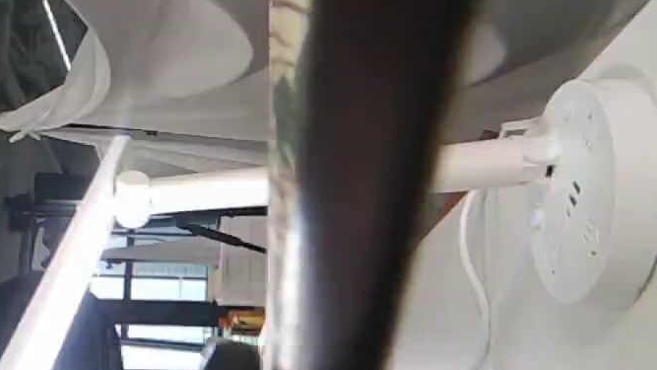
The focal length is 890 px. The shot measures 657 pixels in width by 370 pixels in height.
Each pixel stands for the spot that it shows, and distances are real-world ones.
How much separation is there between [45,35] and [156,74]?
3.49m

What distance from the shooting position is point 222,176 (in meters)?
0.54

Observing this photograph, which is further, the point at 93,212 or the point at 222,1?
the point at 222,1

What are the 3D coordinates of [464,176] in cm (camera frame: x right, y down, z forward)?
(8.7, -0.6, 58.1)

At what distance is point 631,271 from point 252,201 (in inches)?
8.78

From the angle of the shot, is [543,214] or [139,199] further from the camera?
[543,214]

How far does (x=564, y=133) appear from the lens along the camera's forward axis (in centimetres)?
57.9

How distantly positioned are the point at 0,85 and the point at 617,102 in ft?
17.59

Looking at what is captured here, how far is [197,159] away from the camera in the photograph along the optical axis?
2.68m

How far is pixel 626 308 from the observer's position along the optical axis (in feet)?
1.83

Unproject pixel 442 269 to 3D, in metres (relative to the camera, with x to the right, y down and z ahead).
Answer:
(0.125, 0.093, 0.992)

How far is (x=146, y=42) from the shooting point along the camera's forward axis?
215.7 centimetres

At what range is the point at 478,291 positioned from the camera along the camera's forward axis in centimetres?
82.8

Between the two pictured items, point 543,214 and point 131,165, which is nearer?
point 131,165

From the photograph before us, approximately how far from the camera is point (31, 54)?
5.45 meters

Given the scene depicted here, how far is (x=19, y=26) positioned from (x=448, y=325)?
500.3 centimetres

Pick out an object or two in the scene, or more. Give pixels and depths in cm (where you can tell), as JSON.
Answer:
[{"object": "lamp", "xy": [602, 192], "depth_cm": 52.6}, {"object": "folding fan", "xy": [379, 86]}]

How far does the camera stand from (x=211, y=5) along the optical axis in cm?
198.3
